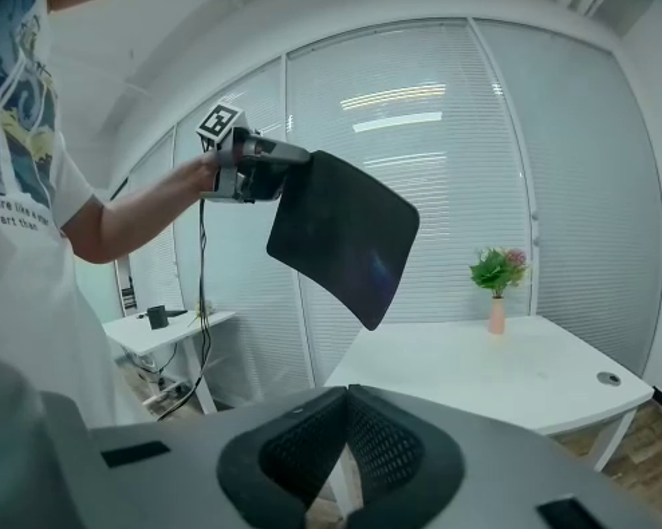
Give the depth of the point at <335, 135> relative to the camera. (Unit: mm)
I'd say 940 mm.

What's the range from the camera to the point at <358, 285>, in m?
Maybe 0.299 m.

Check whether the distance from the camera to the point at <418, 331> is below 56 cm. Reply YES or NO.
NO

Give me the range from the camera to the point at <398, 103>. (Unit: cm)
About 81.7 cm.

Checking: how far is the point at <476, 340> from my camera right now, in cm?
Estimated at 55.2 cm.

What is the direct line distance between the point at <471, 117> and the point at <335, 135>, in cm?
Looks like 64.9 cm.

